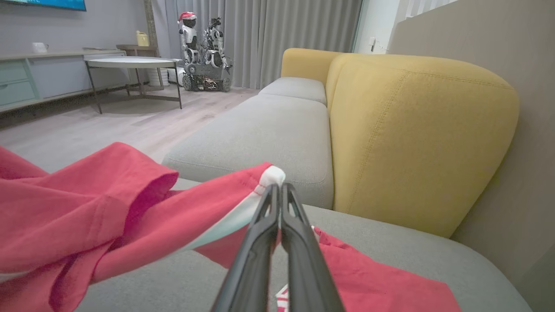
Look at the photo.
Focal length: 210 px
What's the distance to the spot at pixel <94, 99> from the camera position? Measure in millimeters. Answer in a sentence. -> The camera is separated from the spot at pixel <94, 99> by 2344mm.
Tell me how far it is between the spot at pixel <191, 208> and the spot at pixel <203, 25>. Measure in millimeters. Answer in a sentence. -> The vector from the spot at pixel <191, 208> to the spot at pixel <203, 25> has a length of 4106mm.
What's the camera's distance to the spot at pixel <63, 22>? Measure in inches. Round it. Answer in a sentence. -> The camera sees the spot at pixel <63, 22> at a depth of 77in.
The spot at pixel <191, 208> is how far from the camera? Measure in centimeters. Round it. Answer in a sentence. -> The range from the camera to the spot at pixel <191, 208> is 13cm.
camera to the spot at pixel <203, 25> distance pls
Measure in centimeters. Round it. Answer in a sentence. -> In camera coordinates, the spot at pixel <203, 25> has a depth of 330cm.
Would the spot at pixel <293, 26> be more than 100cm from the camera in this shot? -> yes
